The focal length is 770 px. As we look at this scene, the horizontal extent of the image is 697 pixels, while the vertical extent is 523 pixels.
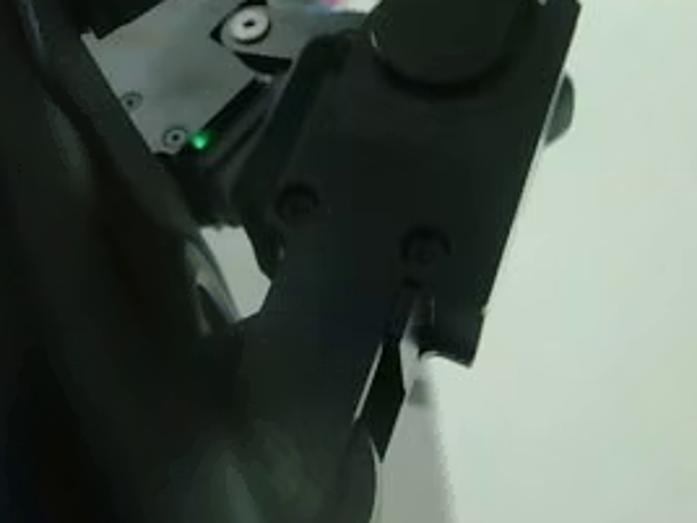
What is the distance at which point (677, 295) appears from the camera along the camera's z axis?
0.417m

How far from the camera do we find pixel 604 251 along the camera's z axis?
497 mm

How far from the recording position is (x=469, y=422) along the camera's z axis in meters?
0.723

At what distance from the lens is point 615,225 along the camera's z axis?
19.06 inches

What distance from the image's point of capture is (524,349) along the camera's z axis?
60.9 centimetres

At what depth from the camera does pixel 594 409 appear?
0.500 m

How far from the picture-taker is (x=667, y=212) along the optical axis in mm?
432

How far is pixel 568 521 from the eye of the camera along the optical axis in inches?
20.75

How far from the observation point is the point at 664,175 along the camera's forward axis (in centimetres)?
43.6
